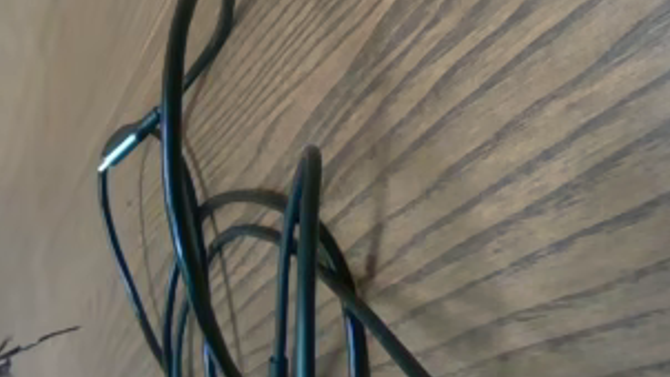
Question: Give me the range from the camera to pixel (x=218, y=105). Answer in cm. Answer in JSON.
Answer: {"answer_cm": 30.5}

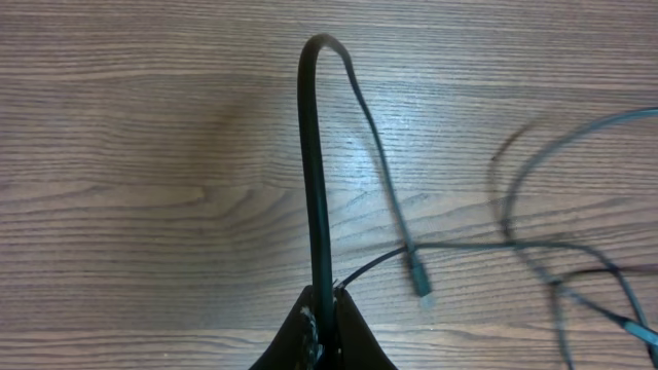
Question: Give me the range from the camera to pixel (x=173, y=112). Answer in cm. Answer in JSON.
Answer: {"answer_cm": 26.0}

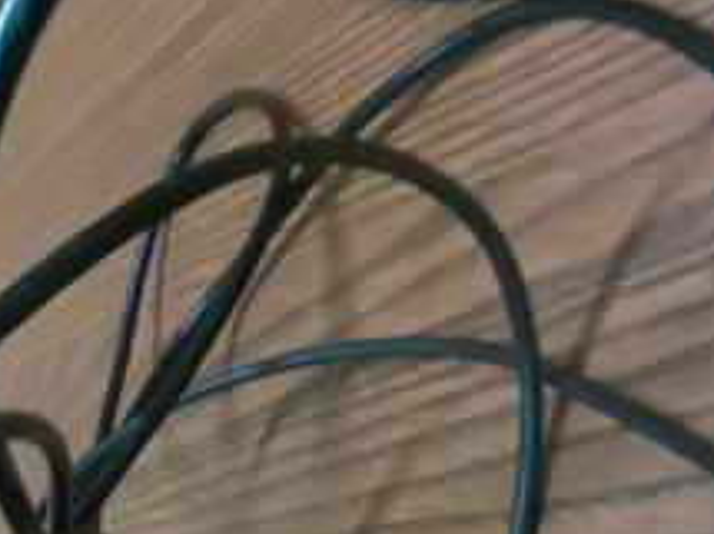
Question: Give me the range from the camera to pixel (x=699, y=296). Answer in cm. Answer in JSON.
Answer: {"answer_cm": 18.9}

